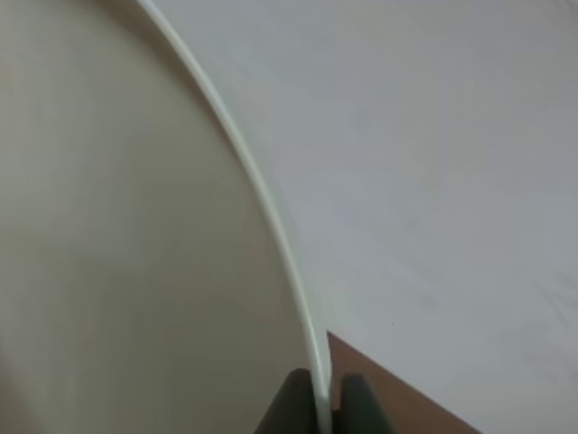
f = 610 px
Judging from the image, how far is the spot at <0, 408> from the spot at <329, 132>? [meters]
0.377 metres
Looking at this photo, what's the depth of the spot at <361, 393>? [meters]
0.084 metres
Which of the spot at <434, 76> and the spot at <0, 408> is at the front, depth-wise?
The spot at <0, 408>
